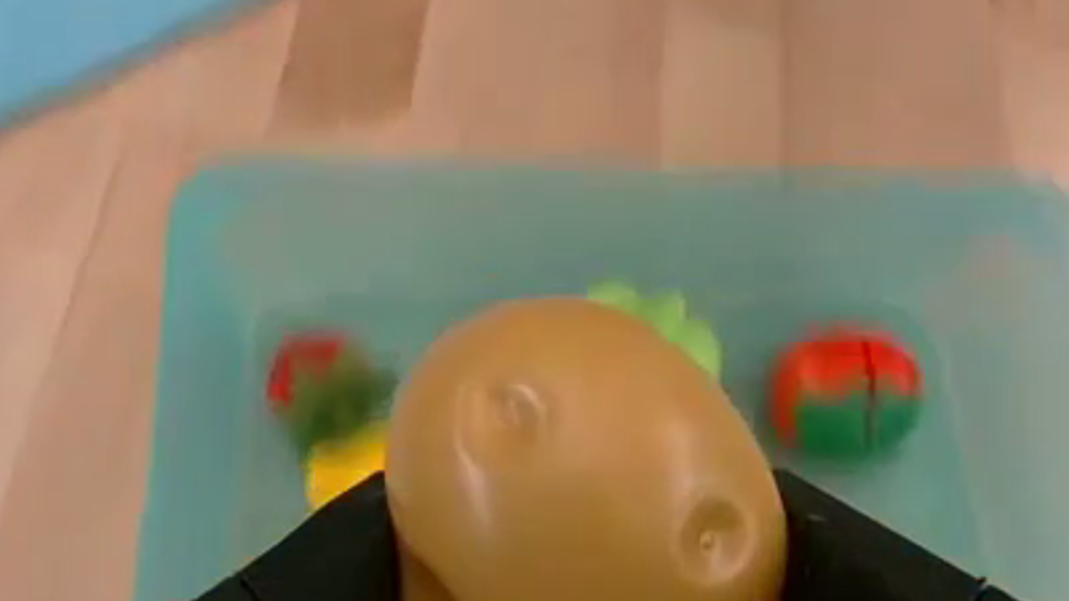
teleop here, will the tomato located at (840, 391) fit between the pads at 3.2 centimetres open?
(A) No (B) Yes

A

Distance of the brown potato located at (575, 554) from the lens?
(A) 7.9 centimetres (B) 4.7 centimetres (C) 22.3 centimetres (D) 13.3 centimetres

A

